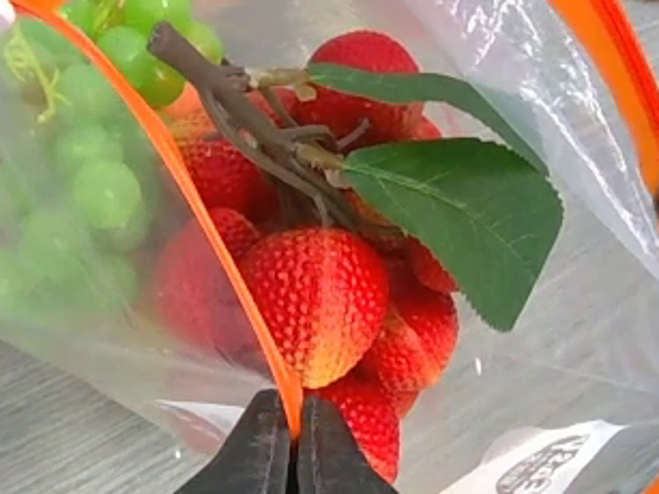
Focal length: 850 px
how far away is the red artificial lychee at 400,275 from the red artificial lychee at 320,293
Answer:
~3 cm
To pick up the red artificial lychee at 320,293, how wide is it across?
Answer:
~3 cm
